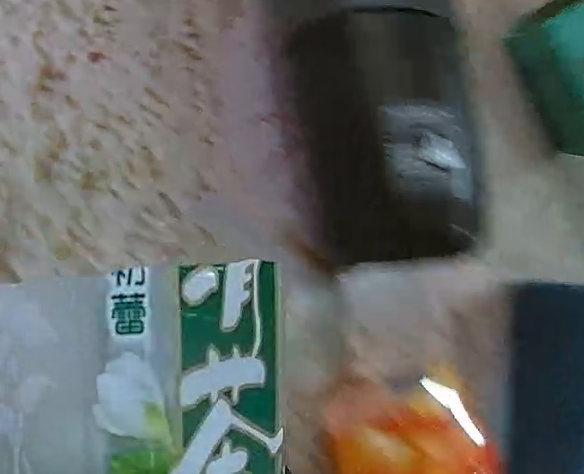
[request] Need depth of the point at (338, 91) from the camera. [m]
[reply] 0.186 m
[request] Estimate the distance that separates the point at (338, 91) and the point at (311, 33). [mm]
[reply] 24 mm
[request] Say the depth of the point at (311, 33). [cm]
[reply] 19.0 cm
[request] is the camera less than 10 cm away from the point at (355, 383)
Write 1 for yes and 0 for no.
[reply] 0
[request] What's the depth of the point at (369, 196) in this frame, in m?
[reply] 0.182 m
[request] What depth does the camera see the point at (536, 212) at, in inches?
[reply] 13.0 in
